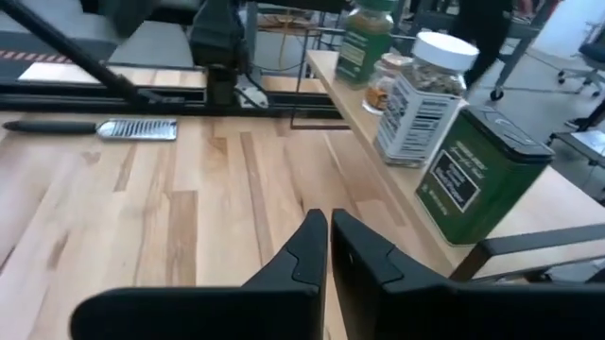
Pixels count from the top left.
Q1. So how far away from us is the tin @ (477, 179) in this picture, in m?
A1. Looks like 0.194 m.

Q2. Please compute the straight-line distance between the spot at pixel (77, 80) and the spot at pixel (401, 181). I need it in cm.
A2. Somewhere around 60.6 cm.

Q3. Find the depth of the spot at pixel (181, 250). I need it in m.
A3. Maybe 0.345 m.

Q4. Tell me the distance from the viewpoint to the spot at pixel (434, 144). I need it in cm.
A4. 26.5 cm.

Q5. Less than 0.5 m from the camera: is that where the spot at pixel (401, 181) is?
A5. Yes.

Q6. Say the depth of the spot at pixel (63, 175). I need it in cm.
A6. About 40.0 cm.

